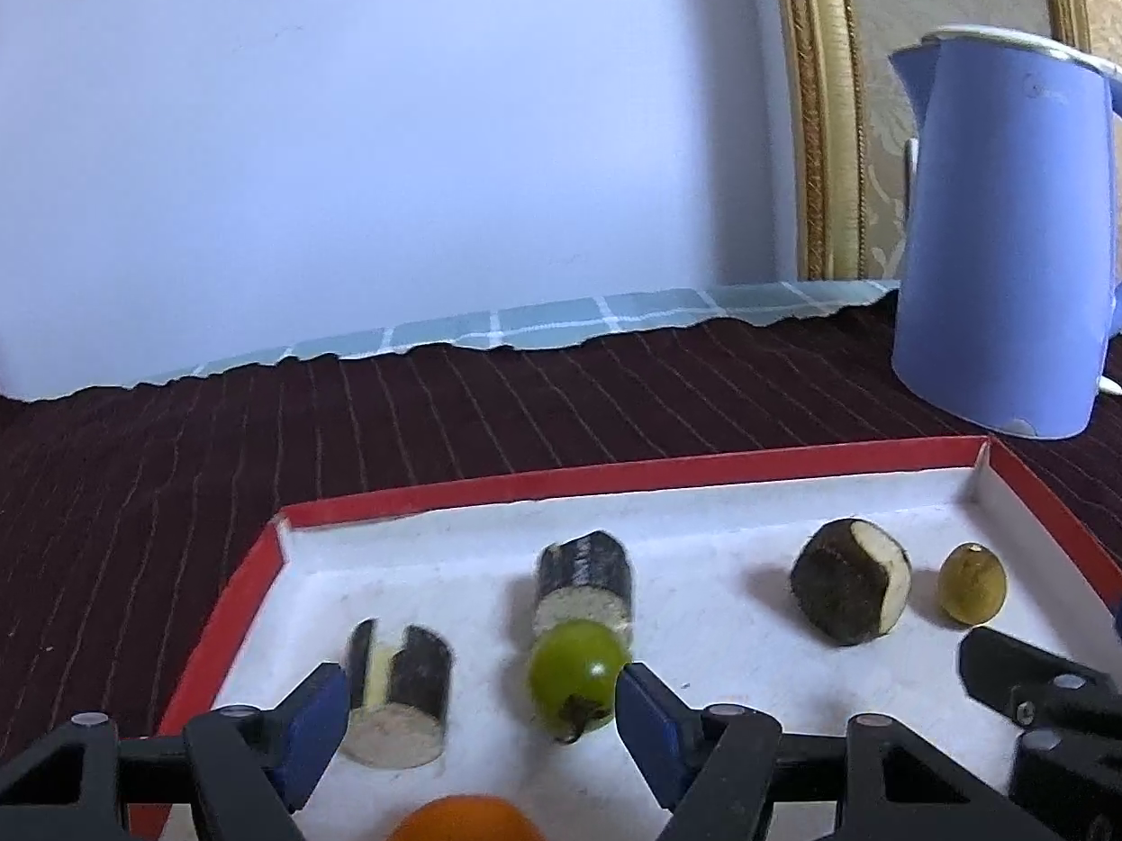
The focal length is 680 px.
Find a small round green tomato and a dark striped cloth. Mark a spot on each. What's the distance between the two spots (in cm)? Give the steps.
Small round green tomato: at (577, 662), depth ~ 18.6 cm
Dark striped cloth: at (62, 572), depth ~ 31.6 cm
Offset in the image plane ~ 25.6 cm
Depth offset = 31.6 - 18.6 = 13.0 cm
Distance = sqrt(offset in the image plane**2 + depth offset**2) = sqrt(25.6**2 + 13.0**2) = 28.7 cm
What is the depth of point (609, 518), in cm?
25.9
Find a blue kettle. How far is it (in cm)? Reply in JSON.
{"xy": [1012, 308], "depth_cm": 26.9}
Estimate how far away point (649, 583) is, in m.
0.245
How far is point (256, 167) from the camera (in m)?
0.713
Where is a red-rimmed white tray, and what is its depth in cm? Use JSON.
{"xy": [712, 531], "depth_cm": 25.9}
